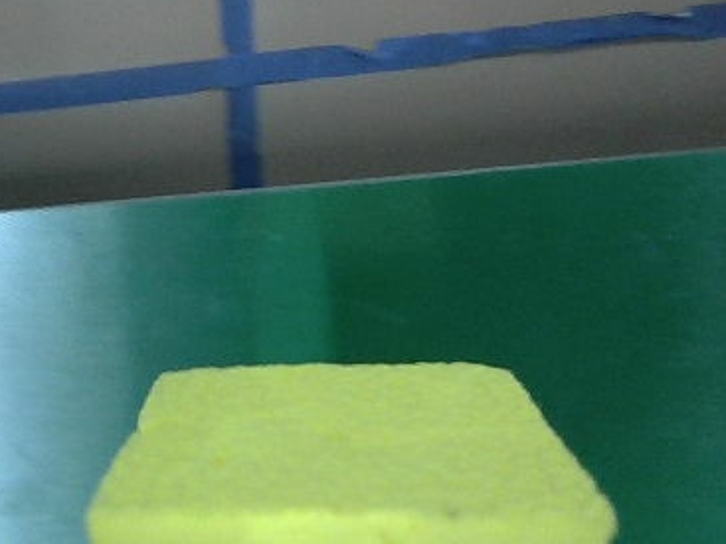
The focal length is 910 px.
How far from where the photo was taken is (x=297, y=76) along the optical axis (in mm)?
271

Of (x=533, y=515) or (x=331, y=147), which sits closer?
(x=533, y=515)

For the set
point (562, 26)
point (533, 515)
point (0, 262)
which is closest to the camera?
point (533, 515)

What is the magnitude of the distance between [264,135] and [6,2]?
0.090m

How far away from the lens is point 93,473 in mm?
214

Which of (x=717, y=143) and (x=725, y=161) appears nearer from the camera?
(x=725, y=161)

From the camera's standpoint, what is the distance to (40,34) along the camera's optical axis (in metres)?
0.271

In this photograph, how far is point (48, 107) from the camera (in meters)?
0.272

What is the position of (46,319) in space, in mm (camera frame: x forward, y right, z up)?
(211, -75, -11)

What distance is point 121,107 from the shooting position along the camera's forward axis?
0.893 feet

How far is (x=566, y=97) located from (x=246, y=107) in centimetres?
9.4

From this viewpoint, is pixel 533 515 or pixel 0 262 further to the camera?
pixel 0 262

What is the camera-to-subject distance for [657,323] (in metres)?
0.213

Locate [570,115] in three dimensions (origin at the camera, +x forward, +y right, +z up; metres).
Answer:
(0.273, 0.060, 0.046)

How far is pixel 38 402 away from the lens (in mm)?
212

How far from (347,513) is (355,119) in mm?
179

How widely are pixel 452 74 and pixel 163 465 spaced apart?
182 millimetres

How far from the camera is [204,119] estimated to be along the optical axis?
0.894ft

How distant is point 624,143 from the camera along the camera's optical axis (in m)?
0.275

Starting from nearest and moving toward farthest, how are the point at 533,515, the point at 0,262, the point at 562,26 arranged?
the point at 533,515, the point at 0,262, the point at 562,26

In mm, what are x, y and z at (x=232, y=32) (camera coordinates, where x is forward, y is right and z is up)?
(271, -39, 72)

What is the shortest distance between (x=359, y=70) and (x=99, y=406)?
125 millimetres

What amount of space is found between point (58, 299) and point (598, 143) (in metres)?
0.160
